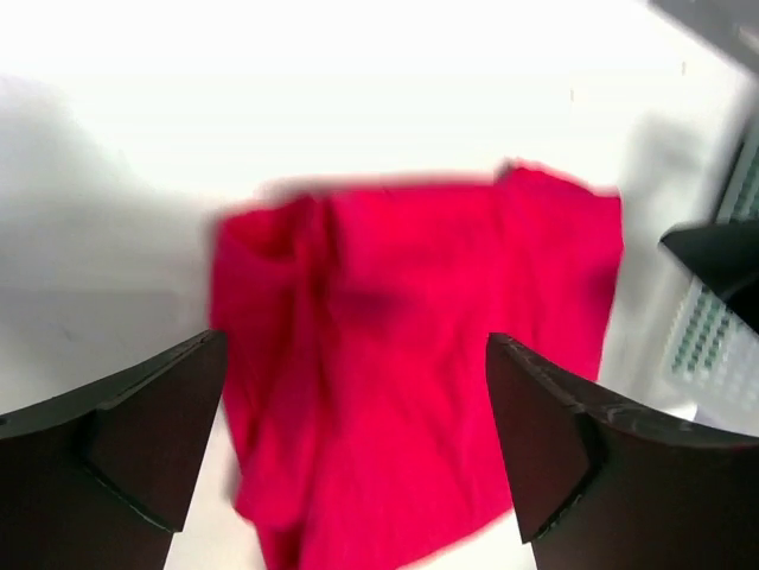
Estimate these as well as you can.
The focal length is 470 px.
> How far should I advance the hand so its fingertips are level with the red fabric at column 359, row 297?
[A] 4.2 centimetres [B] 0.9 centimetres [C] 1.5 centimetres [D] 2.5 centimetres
[A] 4.2 centimetres
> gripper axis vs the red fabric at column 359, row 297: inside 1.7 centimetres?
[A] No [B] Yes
[A] No
